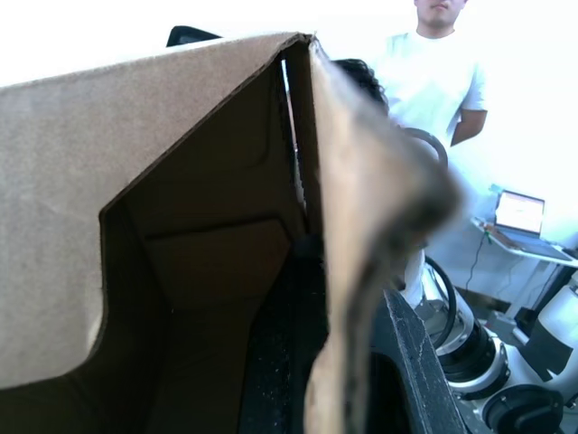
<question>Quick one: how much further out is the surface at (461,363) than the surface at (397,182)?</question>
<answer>24.2 cm.</answer>
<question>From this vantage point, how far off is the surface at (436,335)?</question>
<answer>28.3 cm.</answer>
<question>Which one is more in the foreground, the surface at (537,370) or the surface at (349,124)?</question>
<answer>The surface at (349,124).</answer>
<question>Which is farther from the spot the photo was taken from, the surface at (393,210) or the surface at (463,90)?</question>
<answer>The surface at (463,90).</answer>
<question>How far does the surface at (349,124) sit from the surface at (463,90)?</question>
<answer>123.0 cm.</answer>
